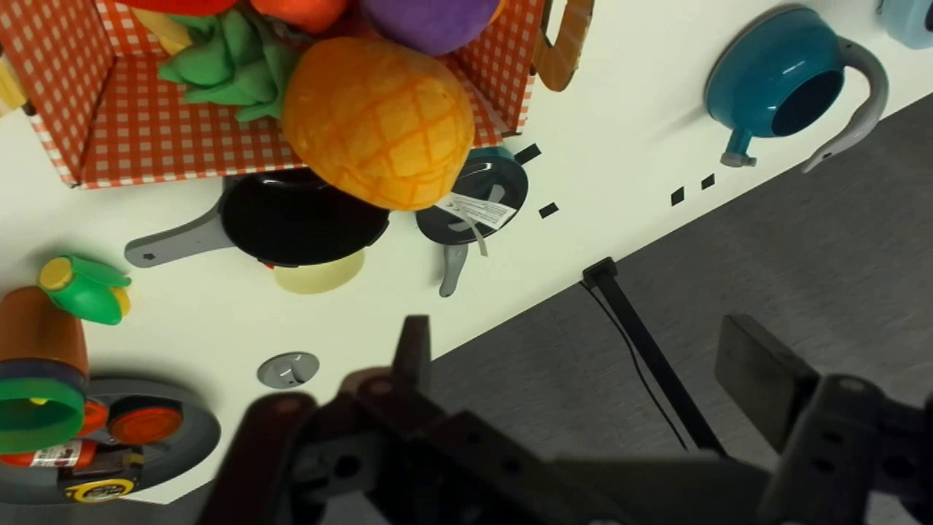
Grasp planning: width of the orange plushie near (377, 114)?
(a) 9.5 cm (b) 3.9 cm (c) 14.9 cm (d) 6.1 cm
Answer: (a) 9.5 cm
